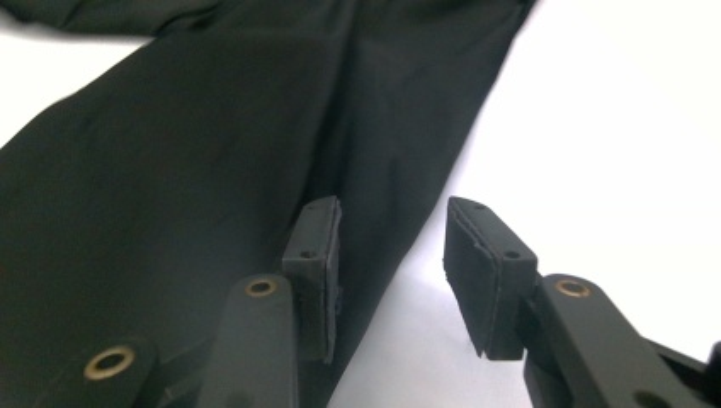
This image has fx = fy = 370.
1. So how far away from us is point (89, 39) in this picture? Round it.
Point (89, 39) has a depth from the camera of 21cm.
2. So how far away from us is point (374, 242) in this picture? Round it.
Point (374, 242) has a depth from the camera of 12cm.
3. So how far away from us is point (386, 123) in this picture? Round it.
Point (386, 123) has a depth from the camera of 16cm.
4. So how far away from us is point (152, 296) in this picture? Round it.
Point (152, 296) has a depth from the camera of 11cm.
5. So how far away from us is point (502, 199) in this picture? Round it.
Point (502, 199) has a depth from the camera of 16cm.
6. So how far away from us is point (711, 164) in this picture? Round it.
Point (711, 164) has a depth from the camera of 17cm.
